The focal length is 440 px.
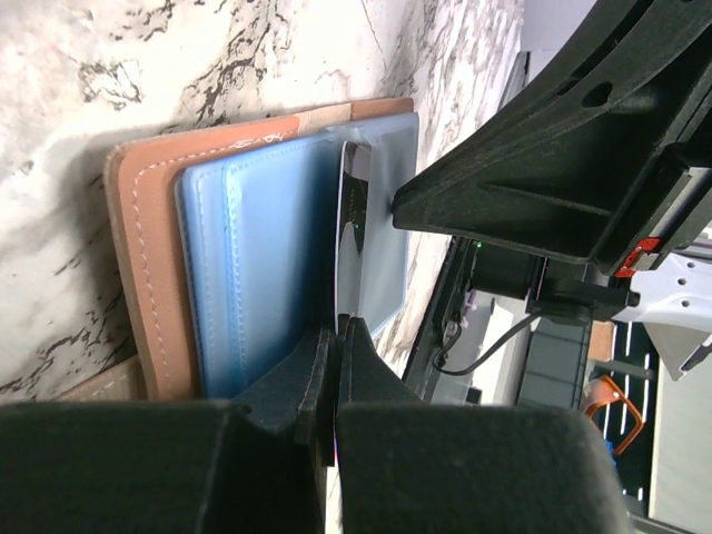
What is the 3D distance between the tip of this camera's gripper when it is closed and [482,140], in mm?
85

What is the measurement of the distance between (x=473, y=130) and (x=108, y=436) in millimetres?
384

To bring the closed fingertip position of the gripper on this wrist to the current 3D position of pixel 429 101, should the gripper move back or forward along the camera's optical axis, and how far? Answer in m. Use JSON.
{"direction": "forward", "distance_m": 0.093}

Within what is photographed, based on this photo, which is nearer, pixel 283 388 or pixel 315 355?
pixel 283 388

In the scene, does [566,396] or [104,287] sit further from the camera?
[566,396]

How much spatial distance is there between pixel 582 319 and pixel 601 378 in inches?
90.00

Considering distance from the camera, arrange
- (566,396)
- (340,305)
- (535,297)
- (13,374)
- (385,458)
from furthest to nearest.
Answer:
(566,396) → (535,297) → (340,305) → (13,374) → (385,458)

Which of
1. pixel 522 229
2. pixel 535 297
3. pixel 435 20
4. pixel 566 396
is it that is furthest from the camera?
pixel 566 396

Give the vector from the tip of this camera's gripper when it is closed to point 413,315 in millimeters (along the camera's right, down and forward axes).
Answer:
(45, 12, 166)

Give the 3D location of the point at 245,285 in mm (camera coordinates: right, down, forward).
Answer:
(-26, 3, 99)

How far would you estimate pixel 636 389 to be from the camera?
252.4 centimetres

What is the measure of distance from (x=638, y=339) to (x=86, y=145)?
10.100 ft

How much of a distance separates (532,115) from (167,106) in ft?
0.392

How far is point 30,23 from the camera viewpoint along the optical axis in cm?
6.1

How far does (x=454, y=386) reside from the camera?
0.620 meters

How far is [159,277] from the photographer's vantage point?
8.1cm

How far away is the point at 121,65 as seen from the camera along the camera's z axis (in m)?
0.074

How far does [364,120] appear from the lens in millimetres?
150

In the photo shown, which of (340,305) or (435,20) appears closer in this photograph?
(340,305)

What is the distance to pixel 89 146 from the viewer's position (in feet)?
0.236

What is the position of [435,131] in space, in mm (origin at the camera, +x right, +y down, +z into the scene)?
(46, -85, 264)

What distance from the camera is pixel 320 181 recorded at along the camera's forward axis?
125mm

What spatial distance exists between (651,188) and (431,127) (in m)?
0.135

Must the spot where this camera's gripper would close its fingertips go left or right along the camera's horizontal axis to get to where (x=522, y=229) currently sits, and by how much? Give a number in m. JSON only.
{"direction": "right", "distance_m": 0.072}

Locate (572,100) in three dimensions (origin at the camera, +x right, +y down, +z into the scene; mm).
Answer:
(69, -56, 141)

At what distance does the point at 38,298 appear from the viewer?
0.228ft
